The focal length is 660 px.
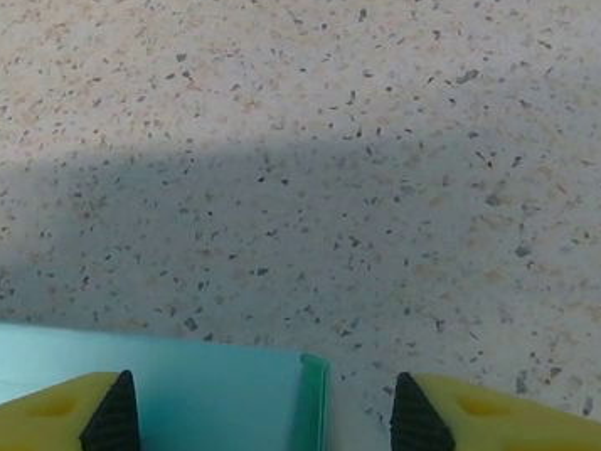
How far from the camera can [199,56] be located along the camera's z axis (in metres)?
0.250

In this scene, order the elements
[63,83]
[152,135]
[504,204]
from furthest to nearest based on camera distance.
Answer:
[63,83] > [152,135] > [504,204]

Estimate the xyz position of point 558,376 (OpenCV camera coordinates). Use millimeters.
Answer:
(67, 39, 180)

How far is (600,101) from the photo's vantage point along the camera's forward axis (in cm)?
20.2

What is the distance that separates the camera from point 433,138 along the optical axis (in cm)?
21.2

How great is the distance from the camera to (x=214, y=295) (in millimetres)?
214

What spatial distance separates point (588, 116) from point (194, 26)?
0.148m

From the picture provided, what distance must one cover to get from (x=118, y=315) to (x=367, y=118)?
10.6 centimetres

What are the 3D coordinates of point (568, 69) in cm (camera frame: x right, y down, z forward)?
(8.4, -4.9, 20.8)

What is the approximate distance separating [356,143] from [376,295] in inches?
2.02

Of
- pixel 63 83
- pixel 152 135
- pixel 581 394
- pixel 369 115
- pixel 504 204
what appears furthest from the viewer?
pixel 63 83

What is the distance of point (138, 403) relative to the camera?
102mm

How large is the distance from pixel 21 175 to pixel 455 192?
0.165 m

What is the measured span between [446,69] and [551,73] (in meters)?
0.032

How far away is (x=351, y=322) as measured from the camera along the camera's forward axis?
0.199m

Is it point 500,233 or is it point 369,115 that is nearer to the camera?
point 500,233

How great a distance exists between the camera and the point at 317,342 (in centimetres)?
20.0

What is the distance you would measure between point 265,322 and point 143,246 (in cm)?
5.3

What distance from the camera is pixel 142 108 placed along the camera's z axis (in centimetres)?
24.8

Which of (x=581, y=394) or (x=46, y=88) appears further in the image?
(x=46, y=88)

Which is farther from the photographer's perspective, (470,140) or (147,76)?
(147,76)

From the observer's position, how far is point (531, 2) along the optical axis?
22.0 centimetres

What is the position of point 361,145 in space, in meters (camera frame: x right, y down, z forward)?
(0.020, -0.027, 0.218)
